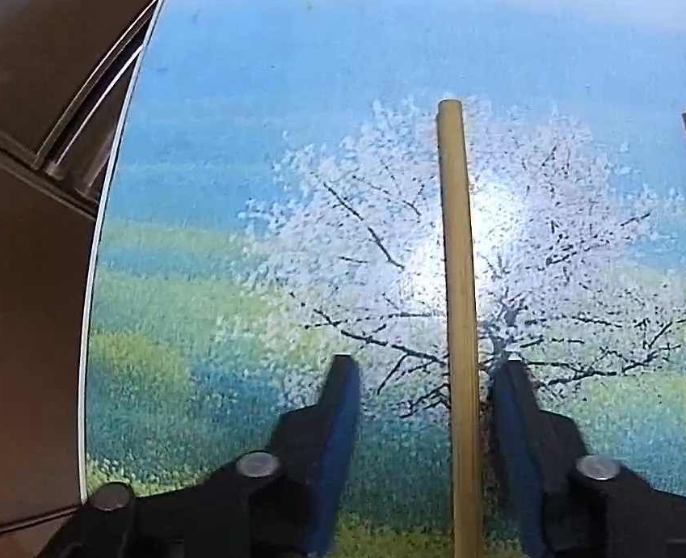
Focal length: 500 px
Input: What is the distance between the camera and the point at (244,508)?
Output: Approximately 7.4 centimetres
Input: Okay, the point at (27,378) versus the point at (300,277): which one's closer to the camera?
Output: The point at (300,277)
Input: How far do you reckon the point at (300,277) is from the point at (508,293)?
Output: Approximately 5.8 centimetres
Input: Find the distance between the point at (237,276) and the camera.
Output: Approximately 14.3 centimetres
